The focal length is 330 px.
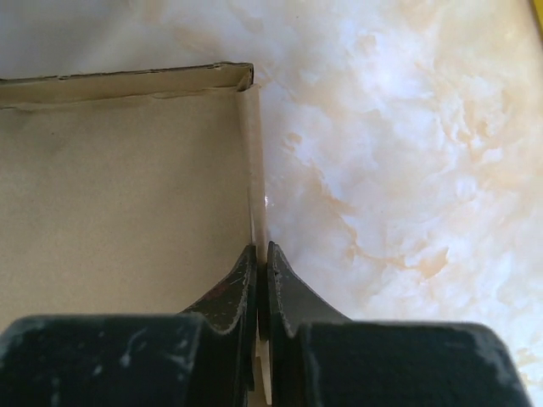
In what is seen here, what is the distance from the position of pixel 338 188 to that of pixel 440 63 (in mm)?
75

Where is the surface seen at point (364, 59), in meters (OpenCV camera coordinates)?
(0.040, -0.063, 0.143)

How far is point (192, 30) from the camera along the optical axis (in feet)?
0.404

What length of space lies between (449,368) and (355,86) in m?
0.134

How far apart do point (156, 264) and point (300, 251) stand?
0.215ft

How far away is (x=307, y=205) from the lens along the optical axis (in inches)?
6.06

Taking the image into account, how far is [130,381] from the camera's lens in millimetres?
30

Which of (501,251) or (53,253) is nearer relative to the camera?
(53,253)

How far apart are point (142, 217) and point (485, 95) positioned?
6.79 inches

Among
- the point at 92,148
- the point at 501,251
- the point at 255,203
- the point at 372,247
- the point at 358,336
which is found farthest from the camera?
the point at 501,251

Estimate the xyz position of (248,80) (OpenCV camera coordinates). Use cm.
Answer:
(-0.9, -5.0, 13.2)

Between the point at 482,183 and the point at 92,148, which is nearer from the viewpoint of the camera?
the point at 92,148

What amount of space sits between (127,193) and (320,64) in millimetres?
95

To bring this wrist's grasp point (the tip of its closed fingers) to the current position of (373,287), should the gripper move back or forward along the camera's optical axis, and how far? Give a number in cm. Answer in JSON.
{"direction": "forward", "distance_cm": 2.7}

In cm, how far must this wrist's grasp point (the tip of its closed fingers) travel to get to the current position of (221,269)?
2.0

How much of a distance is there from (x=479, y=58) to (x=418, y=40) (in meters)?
0.036

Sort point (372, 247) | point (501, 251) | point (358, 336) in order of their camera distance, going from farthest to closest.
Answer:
point (501, 251), point (372, 247), point (358, 336)

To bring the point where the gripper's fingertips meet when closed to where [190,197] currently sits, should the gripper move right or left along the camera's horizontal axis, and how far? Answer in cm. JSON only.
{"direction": "left", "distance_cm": 3.0}

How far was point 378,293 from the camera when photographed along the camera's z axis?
0.178 metres

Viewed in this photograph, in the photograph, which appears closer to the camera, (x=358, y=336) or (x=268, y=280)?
(x=358, y=336)

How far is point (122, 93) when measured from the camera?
0.124m

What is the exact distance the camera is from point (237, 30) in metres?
0.127

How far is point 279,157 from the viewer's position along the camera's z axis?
144mm

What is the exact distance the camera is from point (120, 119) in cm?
12.5

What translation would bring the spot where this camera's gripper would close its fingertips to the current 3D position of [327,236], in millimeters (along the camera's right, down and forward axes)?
(31, -6, 12)

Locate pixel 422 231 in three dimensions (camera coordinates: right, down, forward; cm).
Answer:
(8.0, 1.4, 17.5)

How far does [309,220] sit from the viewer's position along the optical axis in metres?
0.156
